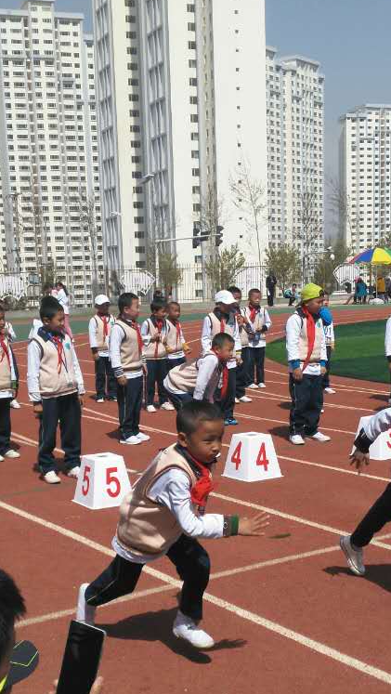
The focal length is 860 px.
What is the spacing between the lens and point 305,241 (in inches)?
3001

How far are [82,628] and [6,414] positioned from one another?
849 cm

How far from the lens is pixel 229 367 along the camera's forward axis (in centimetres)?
1333

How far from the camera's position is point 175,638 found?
5028 millimetres

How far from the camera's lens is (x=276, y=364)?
71.3 ft

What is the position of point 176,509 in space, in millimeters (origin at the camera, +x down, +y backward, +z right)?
(844, -4415, -95)

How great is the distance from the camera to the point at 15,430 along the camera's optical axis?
13.4m

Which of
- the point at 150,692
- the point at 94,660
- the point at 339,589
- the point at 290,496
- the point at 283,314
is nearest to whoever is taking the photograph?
the point at 94,660

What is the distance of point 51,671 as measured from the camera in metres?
4.64

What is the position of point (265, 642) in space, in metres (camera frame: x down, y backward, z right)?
(1.73, -4.92, 0.41)

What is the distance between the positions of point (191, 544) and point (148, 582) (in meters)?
1.41

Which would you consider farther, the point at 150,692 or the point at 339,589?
the point at 339,589

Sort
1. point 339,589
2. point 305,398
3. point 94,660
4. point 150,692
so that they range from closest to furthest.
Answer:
point 94,660
point 150,692
point 339,589
point 305,398

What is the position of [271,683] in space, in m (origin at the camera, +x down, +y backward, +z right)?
(1.76, -4.39, 0.40)

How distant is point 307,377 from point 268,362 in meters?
10.8

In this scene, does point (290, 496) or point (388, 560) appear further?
point (290, 496)

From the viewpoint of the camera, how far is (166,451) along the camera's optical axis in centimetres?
469

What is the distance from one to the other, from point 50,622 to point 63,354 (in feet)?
15.3

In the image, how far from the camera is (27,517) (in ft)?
26.1

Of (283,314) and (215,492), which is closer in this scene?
(215,492)

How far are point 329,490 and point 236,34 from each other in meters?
80.6

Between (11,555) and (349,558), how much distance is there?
2.68 m

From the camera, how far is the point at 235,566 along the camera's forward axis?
6.40 m
